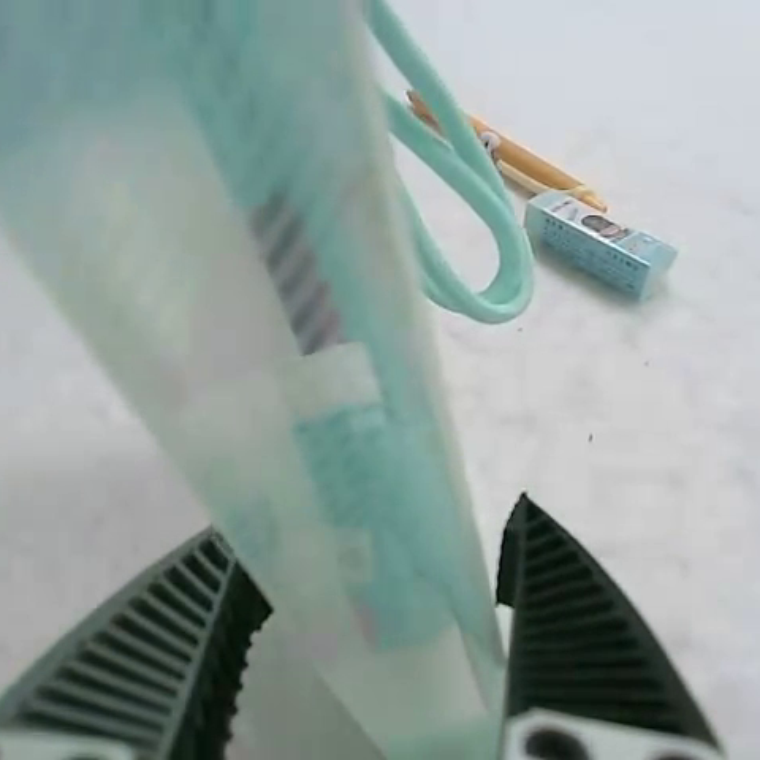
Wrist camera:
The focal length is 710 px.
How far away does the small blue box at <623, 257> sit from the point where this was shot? Approximately 23.3 centimeters.
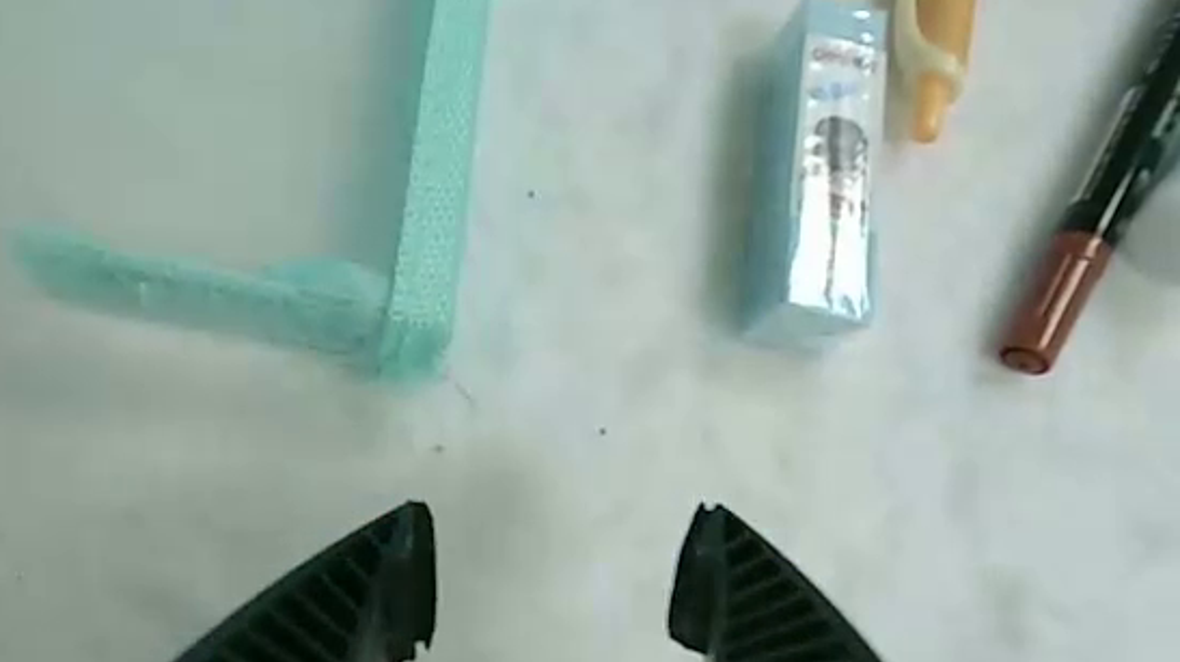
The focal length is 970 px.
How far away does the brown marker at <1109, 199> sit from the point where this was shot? Approximately 21.4 centimeters.
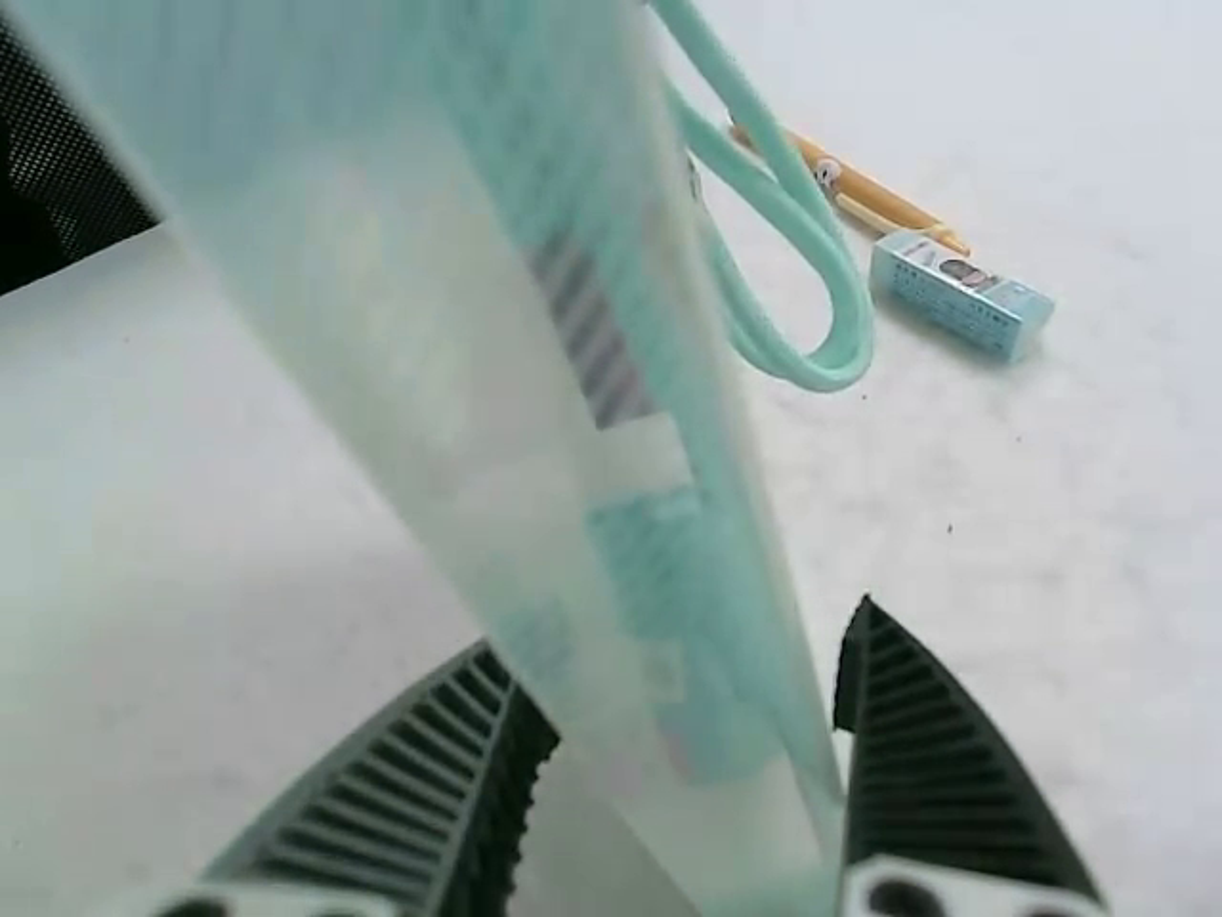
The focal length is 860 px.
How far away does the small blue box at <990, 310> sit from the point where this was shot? Approximately 23.3 centimeters.
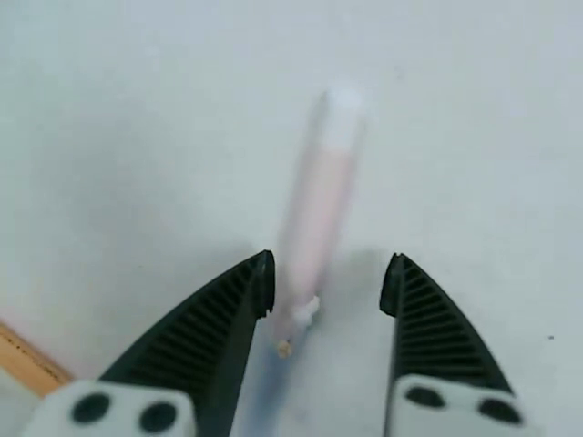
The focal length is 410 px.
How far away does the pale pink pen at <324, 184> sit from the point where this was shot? Approximately 14.2 centimeters.
